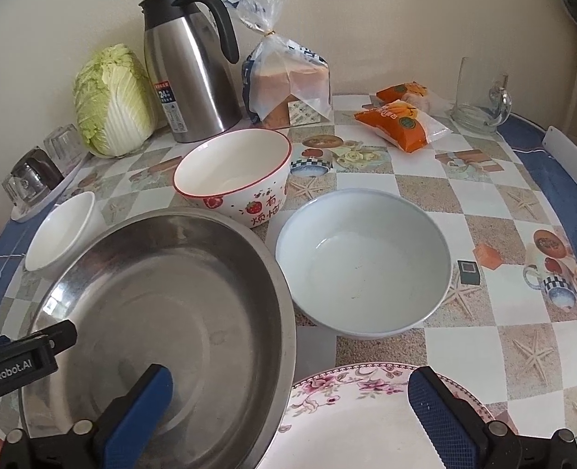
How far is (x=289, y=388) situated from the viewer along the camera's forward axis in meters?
0.117

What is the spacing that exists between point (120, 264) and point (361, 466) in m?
0.249

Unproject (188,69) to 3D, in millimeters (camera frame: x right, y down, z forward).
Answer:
(-146, -255, 357)

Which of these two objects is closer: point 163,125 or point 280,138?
point 280,138

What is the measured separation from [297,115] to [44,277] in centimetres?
39.0

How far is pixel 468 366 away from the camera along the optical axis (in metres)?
0.158

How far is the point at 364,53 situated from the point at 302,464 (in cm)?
57.4

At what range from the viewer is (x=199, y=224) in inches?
8.18

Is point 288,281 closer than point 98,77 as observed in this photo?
Yes

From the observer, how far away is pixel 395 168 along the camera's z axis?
0.314 meters

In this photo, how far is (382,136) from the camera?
1.172 feet

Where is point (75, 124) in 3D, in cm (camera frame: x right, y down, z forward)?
(-52.8, -30.8, 53.1)

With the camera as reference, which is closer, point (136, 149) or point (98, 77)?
point (98, 77)

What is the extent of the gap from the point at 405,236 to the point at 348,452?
0.153 metres

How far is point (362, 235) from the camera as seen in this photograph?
214mm

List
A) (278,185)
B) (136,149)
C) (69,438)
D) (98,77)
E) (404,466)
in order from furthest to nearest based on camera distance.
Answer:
1. (136,149)
2. (98,77)
3. (278,185)
4. (404,466)
5. (69,438)

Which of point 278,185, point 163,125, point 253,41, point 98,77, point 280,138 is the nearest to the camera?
point 278,185

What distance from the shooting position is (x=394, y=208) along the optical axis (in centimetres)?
20.2

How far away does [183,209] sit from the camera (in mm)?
218

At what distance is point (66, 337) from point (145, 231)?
111 millimetres

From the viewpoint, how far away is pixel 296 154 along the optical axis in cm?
35.2

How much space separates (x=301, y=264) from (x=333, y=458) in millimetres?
132

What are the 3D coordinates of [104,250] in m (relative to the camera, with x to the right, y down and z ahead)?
(-0.164, 0.007, 0.216)
